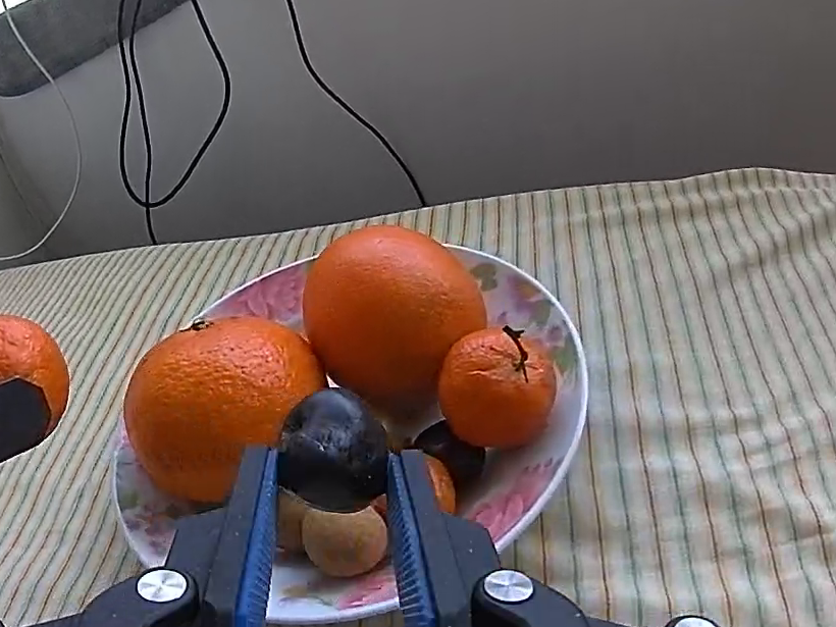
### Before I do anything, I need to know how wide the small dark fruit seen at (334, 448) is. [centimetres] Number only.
2.1

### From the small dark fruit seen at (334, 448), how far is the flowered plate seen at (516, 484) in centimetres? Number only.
8.4

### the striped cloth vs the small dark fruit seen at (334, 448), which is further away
striped cloth

